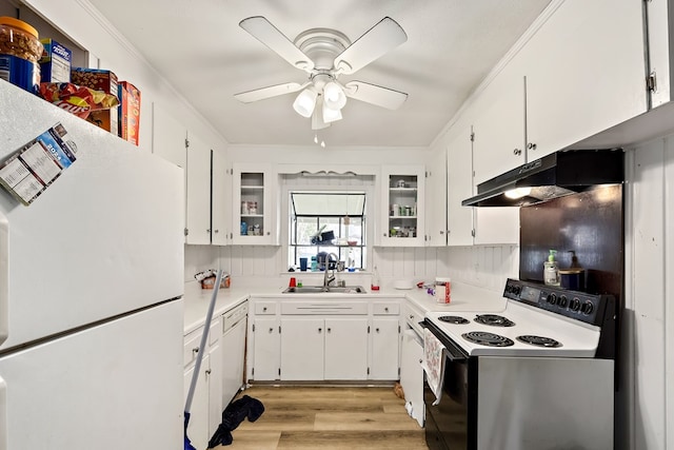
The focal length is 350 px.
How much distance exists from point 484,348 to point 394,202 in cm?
235

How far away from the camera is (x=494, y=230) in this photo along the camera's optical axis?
2127mm

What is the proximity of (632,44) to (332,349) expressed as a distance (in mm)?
2800

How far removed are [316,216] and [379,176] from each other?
2.72 ft

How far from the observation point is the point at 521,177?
1414mm

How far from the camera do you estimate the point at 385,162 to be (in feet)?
11.9

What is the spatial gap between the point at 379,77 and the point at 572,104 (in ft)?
3.76

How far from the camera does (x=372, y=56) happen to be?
155cm

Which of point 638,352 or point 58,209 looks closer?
point 58,209

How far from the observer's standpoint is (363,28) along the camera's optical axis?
1.68m

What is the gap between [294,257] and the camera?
3828 mm

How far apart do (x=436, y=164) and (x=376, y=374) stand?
1.97 metres

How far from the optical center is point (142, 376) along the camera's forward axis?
2.87 ft

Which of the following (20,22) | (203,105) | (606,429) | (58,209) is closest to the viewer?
(58,209)

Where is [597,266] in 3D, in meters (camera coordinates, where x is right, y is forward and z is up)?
(1.10, 1.47, -0.17)

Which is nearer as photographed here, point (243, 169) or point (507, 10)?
point (507, 10)

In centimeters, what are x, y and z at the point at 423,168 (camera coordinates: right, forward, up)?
(88, 352, 57)

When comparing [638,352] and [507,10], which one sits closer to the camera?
[638,352]

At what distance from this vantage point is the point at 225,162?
339cm

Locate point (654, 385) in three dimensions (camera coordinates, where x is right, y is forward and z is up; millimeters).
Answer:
(1119, 1229, -564)

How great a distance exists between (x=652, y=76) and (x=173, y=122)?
2.24 m

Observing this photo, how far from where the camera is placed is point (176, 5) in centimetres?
153

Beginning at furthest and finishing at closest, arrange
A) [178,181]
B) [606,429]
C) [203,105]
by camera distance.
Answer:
[203,105]
[606,429]
[178,181]
